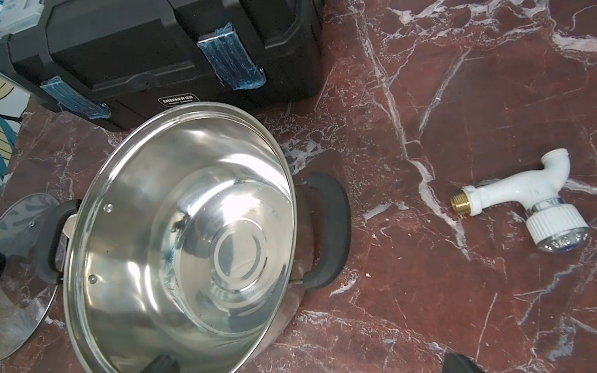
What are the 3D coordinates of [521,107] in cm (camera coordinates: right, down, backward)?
(23.7, -7.7, -31.2)

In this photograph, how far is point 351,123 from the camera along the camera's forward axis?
1.246 ft

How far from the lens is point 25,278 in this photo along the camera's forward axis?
48.8 centimetres

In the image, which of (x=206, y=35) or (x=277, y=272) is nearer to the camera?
(x=206, y=35)

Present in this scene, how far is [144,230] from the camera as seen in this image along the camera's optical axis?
380 millimetres

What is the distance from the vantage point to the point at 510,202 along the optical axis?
27.9cm

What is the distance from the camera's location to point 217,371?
0.795ft

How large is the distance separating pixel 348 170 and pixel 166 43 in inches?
9.44

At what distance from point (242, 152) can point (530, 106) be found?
311 millimetres

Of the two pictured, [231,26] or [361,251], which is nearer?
[231,26]

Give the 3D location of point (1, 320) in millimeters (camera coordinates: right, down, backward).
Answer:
(-476, 201, -482)

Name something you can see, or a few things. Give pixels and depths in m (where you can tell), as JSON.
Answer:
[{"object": "brass thread", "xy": [462, 203]}, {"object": "shiny steel pot", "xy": [183, 250], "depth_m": 0.410}, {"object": "black-and-grey toolbox", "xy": [165, 22], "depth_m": 0.300}]

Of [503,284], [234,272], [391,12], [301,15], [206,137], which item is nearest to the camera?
[503,284]

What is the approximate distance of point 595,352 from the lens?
23.1 cm

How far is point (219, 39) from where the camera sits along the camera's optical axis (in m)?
0.308

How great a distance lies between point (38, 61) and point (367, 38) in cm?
41.6

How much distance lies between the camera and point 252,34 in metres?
0.301

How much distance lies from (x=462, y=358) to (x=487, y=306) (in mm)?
234
